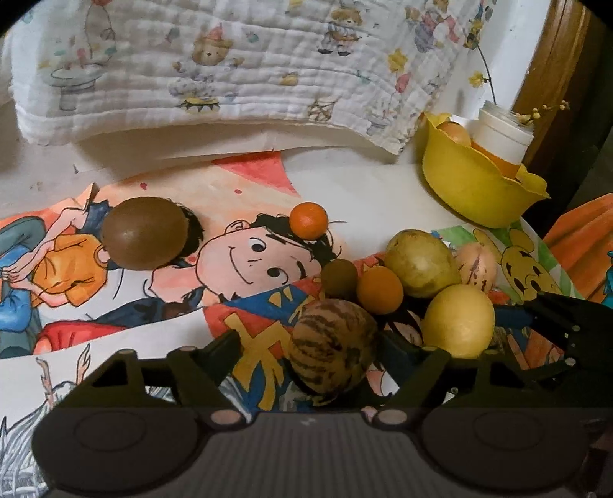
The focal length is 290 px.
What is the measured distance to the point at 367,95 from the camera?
26.0 centimetres

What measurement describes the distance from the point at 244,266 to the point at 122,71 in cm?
16.9

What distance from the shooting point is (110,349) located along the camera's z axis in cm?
13.7

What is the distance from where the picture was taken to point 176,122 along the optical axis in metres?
0.18

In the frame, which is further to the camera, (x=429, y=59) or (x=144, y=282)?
(x=429, y=59)

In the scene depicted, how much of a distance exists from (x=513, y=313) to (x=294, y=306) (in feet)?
0.57

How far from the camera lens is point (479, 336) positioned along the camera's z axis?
16.5 cm

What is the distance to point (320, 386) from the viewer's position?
0.447 feet

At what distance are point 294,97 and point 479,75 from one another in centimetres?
29.7

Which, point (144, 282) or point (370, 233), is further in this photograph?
point (370, 233)

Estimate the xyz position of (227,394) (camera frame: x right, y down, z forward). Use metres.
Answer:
(-0.046, 0.072, 0.142)

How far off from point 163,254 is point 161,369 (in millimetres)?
118

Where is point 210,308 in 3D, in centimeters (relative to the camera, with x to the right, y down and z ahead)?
(-6.3, 2.7, 17.3)

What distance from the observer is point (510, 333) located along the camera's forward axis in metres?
0.22

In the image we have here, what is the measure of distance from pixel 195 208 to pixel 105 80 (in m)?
0.14

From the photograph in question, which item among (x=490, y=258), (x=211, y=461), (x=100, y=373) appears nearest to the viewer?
(x=211, y=461)

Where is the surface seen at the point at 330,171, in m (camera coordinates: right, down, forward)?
(0.026, -0.119, 0.341)

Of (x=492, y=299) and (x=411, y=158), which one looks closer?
(x=492, y=299)

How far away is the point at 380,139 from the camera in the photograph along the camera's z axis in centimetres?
32.2

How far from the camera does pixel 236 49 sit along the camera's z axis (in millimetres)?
167

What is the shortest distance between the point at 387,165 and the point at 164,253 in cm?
34.2

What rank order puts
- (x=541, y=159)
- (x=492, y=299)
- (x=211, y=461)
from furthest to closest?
(x=541, y=159)
(x=492, y=299)
(x=211, y=461)

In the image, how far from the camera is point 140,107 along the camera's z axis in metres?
0.14
